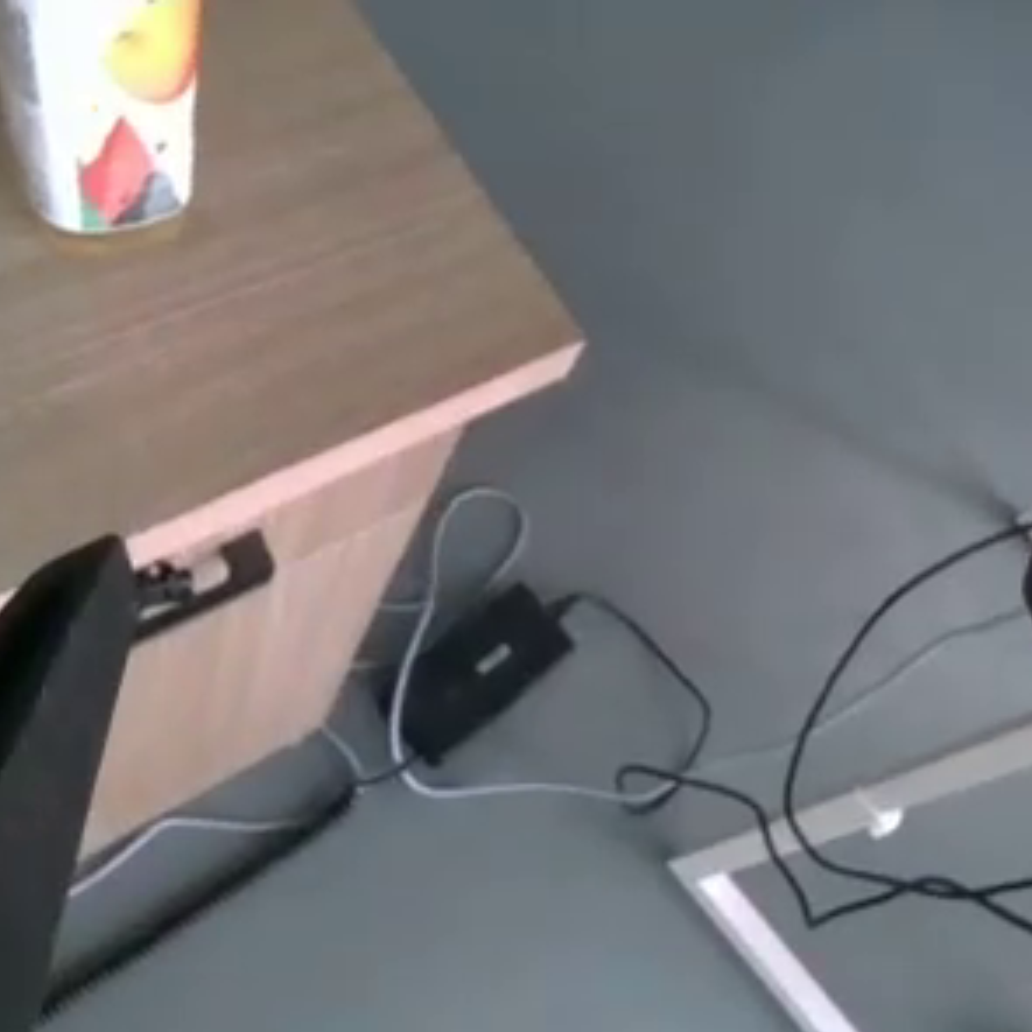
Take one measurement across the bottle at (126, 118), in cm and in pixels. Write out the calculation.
True size ~ 6.2 cm
Opposite edges: (8, 118), (194, 118)
Size in pixels = 194 - 8 = 186 px
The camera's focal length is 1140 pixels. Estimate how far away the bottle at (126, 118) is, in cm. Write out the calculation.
Depth = focal length * true size / size in pixels = 1140 * 6.2 / 186 = 38.0 cm
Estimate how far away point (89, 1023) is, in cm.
103.1
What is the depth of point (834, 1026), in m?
1.195
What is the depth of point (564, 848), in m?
1.219
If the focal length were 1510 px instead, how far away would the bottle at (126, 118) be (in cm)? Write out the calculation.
Depth = focal length * true size / size in pixels = 1510 * 6.2 / 186 = 50.3 cm
